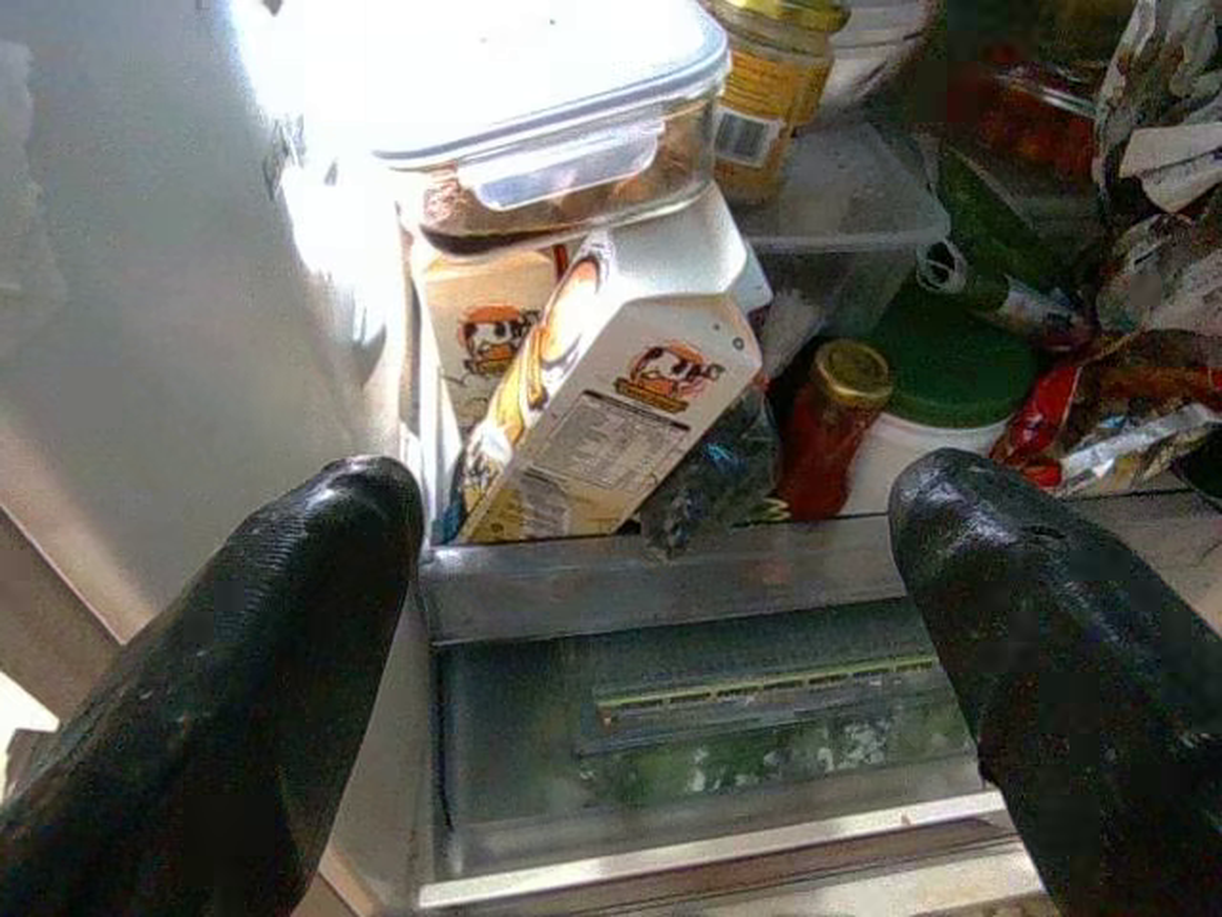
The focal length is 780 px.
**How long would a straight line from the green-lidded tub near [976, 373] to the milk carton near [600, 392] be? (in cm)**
My estimate is 19.5 cm.

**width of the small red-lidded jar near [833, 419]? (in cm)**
Maybe 3.8 cm.

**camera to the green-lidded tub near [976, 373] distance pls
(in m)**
Around 0.380 m.

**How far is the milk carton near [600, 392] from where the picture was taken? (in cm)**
It's roughly 31.4 cm from the lens.

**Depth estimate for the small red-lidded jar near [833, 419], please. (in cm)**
The depth is 36.4 cm.

